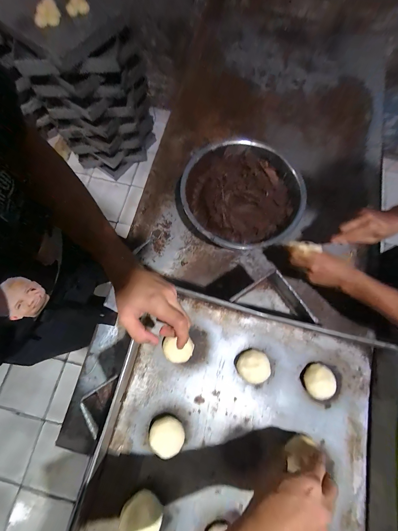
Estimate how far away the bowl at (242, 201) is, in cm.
70.1
